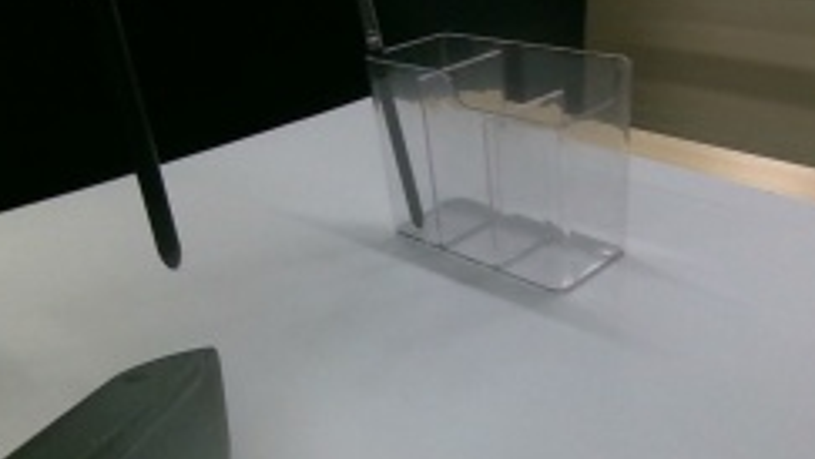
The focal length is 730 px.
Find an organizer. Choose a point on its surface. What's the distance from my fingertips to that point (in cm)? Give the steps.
Where the fingertips would meet: at (559, 369), depth: about 11.2 cm
Organizer: at (514, 142), depth: about 32.6 cm
Forward = object depth - fingertip depth = 32.6 - 11.2 = 21.4 cm
Right of the fingertips: about -0.3 cm
Down from the fingertips: about -8.9 cm
Total distance = sqrt(forward^2 + right^2 + down^2) = sqrt(21.4^2 + (-0.3)^2 + (-8.9)^2) = 23.2 cm
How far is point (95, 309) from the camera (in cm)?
37.5
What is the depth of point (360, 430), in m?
0.28
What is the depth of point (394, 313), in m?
0.35
